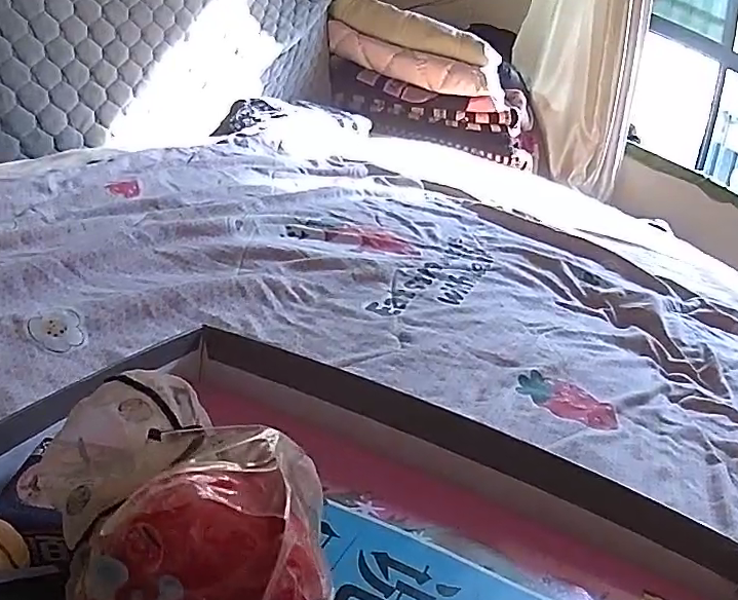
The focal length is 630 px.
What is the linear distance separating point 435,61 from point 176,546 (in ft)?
6.229

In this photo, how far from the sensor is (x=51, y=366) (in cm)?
29.4

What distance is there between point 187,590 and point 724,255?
115.65 inches

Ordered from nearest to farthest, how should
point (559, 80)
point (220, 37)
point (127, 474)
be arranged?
point (127, 474) < point (220, 37) < point (559, 80)

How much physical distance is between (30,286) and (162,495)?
0.311m

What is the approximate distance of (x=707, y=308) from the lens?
29.82 inches

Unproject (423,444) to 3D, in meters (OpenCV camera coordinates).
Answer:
(0.026, 0.065, 0.287)

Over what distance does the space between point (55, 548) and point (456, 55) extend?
1887 mm

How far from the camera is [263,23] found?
56.19 inches

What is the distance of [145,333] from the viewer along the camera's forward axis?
0.347 metres

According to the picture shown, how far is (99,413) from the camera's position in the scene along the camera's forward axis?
16.2cm

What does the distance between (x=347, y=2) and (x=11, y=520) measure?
1.941 metres

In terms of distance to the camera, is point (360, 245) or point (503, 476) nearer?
point (503, 476)

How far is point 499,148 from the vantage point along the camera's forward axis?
6.162ft

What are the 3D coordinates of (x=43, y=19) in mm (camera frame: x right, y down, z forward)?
(-442, -464, 807)

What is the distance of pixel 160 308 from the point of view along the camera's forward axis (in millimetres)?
372

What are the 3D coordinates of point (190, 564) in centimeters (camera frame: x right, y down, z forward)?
(-3.0, 4.5, 9.8)

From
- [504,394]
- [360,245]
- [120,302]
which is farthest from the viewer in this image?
[360,245]

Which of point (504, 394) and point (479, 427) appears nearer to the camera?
point (479, 427)

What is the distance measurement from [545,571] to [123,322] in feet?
0.860

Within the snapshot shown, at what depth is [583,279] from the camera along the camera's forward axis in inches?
26.74

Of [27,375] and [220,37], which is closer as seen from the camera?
[27,375]

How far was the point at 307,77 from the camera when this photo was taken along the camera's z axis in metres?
1.713
